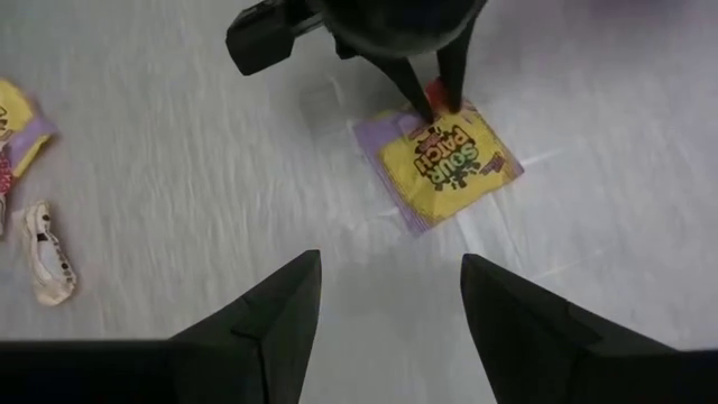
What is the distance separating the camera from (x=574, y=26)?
0.232 m

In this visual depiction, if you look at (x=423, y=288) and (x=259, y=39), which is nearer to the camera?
(x=259, y=39)

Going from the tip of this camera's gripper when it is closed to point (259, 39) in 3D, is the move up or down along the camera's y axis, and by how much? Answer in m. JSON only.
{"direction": "up", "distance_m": 0.095}

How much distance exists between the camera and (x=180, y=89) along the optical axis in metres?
0.266

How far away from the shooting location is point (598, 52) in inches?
8.97

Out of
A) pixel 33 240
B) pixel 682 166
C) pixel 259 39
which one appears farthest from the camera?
pixel 33 240

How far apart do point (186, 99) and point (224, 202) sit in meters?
0.084

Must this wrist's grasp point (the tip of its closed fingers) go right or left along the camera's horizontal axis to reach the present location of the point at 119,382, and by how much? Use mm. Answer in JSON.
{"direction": "left", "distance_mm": 34}

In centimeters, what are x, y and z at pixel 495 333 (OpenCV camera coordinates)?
(3.2, 3.0, 8.5)

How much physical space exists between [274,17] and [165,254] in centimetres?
17.5

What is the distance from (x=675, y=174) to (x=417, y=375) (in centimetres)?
19.3

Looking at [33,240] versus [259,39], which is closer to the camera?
[259,39]

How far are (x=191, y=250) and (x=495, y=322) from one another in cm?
21.9

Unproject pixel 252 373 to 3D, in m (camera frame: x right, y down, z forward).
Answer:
(-0.016, 0.025, 0.054)

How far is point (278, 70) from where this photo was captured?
0.257 metres

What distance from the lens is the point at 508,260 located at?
0.218 m

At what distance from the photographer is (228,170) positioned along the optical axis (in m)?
0.252

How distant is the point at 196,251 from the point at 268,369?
0.689ft

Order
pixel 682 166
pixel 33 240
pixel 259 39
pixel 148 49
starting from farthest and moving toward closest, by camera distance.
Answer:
pixel 148 49
pixel 33 240
pixel 682 166
pixel 259 39

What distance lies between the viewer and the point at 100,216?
10.25 inches

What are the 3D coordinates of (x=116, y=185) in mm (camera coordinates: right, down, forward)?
(-178, -14, 262)

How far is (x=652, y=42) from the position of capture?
0.224m

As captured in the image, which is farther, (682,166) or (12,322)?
(12,322)

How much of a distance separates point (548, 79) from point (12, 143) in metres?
0.380

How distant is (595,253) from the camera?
0.696ft

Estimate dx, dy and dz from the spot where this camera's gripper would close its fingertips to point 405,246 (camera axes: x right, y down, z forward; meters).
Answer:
(0.018, 0.008, 0.119)

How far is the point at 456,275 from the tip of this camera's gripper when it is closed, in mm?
124
